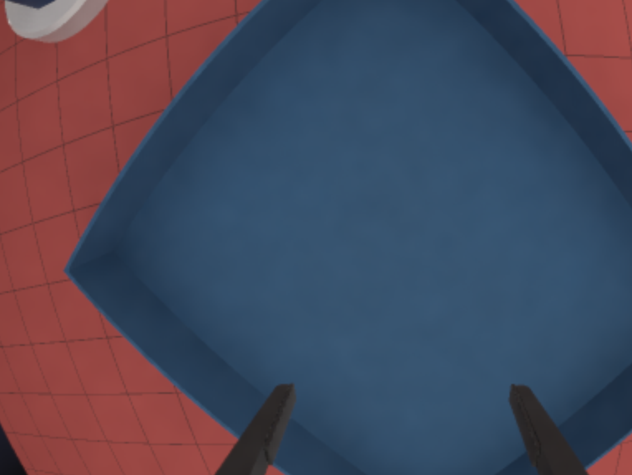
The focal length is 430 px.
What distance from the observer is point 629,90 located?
171mm

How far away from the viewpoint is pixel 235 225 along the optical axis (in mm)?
217

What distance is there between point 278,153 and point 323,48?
5.4 cm

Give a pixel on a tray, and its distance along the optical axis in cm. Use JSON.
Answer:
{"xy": [402, 242], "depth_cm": 20.4}

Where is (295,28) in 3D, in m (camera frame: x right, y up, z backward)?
(-0.013, 0.101, -0.193)

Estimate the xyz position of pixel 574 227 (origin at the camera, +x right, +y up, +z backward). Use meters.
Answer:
(0.128, 0.007, -0.187)

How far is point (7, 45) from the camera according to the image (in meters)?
0.225

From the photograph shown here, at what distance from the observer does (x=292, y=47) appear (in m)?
0.195

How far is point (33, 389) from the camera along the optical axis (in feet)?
0.901

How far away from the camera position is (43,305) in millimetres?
255

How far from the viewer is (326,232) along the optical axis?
210 mm

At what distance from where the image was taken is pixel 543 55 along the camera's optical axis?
148mm
